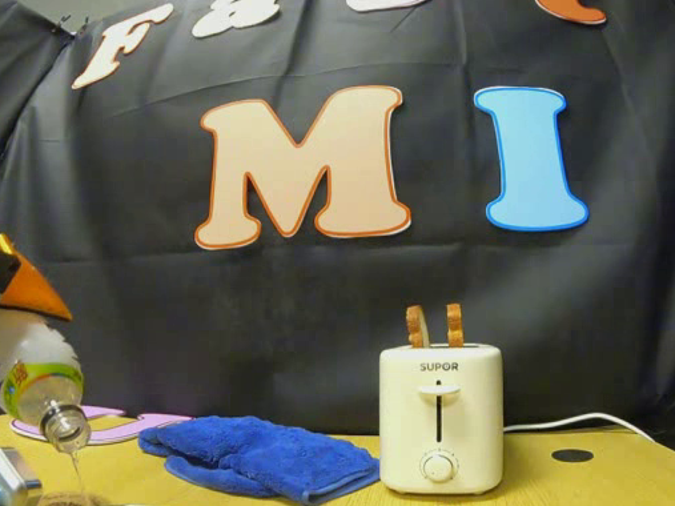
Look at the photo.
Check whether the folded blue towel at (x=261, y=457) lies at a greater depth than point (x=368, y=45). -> No
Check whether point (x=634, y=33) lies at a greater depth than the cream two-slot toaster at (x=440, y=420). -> Yes
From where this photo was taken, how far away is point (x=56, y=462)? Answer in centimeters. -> 44.8 cm
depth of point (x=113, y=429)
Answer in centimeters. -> 66.8 cm
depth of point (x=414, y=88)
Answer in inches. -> 29.9 in
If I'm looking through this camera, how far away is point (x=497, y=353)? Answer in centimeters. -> 39.7 cm
